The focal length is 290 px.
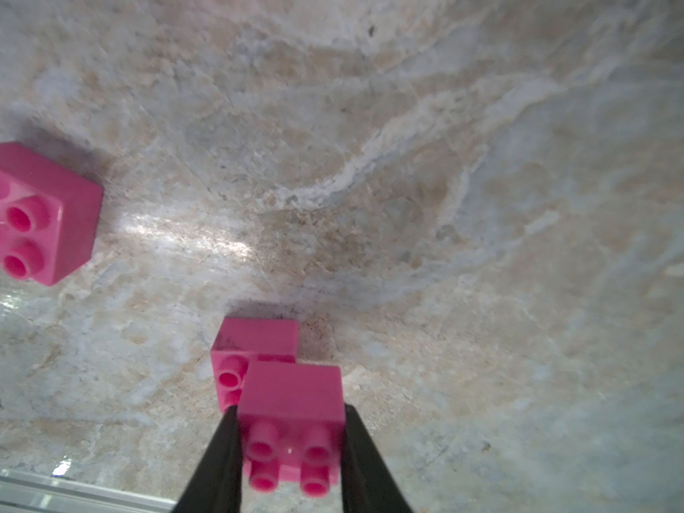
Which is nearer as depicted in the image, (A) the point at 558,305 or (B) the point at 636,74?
(B) the point at 636,74

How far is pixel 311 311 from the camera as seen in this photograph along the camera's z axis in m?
0.12

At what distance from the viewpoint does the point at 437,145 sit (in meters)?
0.10

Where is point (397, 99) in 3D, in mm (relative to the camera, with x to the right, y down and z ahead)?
(16, -44, 89)

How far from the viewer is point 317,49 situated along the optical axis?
3.22 inches

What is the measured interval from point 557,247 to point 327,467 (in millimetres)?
105

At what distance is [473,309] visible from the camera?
0.12 meters

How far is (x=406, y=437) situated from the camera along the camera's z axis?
15.3 centimetres

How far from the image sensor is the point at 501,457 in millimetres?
162

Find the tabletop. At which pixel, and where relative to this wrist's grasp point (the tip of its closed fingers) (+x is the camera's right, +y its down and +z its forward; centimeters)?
[482, 222], offset (6.1, -6.2, 1.4)

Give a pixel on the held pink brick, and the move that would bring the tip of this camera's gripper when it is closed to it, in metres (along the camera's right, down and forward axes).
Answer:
[290,426], offset (-0.001, -0.005, -0.012)

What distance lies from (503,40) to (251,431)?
0.407 ft

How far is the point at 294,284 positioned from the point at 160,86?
0.247 ft

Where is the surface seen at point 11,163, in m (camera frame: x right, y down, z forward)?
(-0.099, -0.026, 0.073)

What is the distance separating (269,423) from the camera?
0.08 meters

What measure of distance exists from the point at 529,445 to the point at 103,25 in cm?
23.5

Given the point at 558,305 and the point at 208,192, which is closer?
the point at 208,192

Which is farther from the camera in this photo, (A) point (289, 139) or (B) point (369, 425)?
(B) point (369, 425)

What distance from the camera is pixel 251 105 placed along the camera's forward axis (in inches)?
3.36
